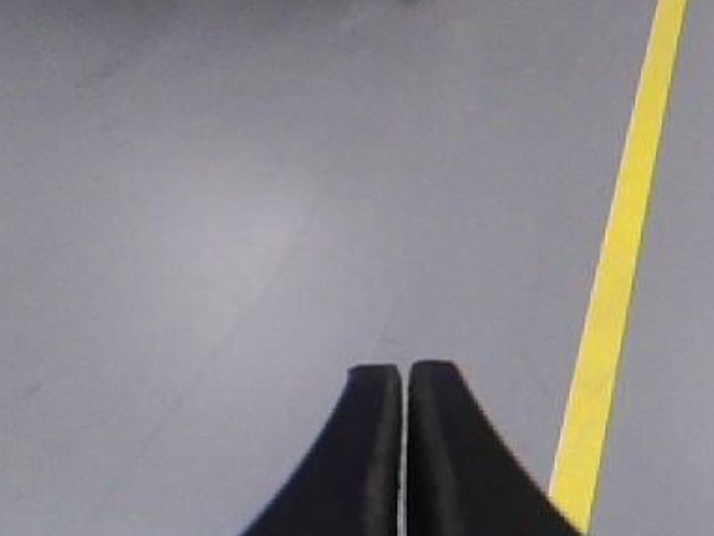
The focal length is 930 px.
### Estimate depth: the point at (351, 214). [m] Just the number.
1.54

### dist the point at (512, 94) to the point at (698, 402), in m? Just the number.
0.70

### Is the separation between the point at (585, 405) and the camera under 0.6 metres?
No

